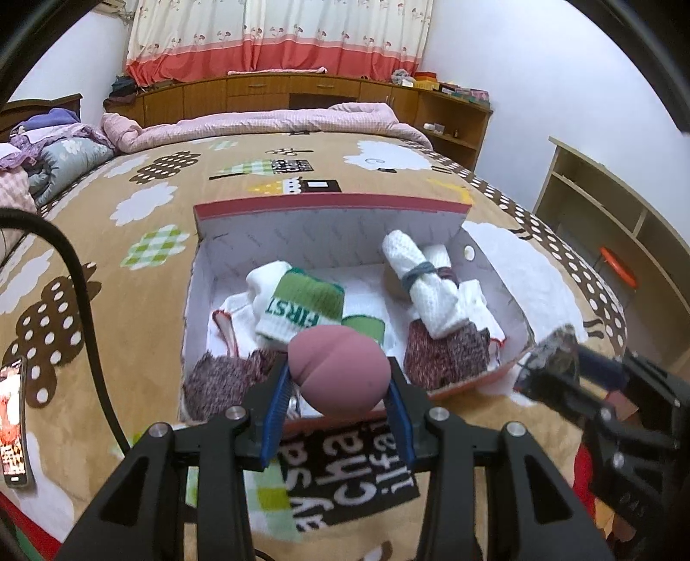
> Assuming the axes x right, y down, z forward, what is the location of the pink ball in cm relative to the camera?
(0.3, 2.7, 9.4)
